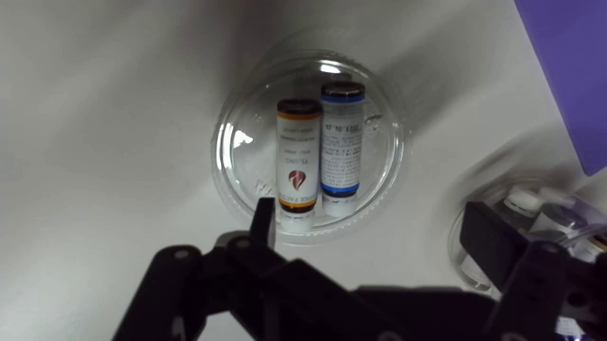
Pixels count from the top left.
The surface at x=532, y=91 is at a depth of 22 cm.
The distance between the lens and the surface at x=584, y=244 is 21 cm.
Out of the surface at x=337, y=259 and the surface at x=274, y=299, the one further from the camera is the surface at x=337, y=259.
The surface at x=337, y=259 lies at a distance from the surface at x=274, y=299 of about 17 cm.
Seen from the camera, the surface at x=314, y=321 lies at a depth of 8 cm.
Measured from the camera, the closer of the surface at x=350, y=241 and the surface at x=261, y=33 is the surface at x=261, y=33.
